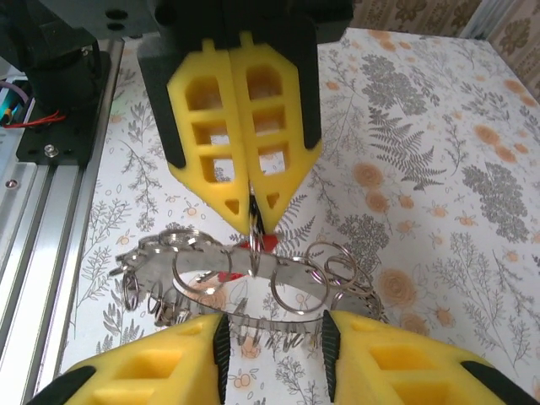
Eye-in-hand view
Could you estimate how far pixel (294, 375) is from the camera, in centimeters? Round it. The camera is 28 cm from pixel (294, 375).
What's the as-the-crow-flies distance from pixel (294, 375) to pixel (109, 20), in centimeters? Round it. About 28 cm apart.
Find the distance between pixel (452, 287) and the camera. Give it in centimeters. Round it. About 35 cm from the camera.
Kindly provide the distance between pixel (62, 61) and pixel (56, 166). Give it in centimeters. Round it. Around 11 cm, point to point.
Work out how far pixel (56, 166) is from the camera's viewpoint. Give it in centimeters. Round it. About 36 cm.
